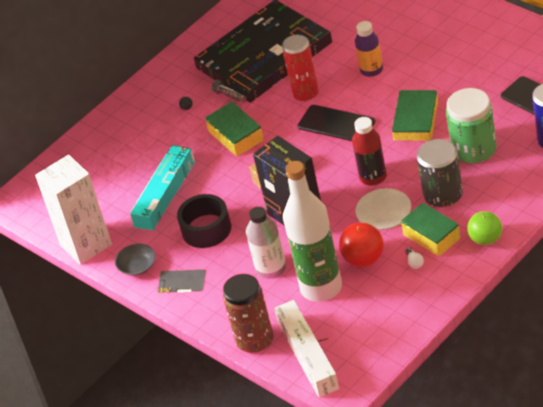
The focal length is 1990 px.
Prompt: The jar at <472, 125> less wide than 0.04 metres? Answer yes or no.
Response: no

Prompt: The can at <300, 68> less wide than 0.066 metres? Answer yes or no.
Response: yes

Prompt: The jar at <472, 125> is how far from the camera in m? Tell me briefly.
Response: Approximately 3.64 metres.

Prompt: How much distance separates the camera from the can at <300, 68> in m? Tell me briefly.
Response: Depth: 3.85 metres.

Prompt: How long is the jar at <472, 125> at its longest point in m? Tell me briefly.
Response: 0.14 metres or so.

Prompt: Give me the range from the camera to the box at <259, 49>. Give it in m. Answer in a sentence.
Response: I'd say 4.00 metres.

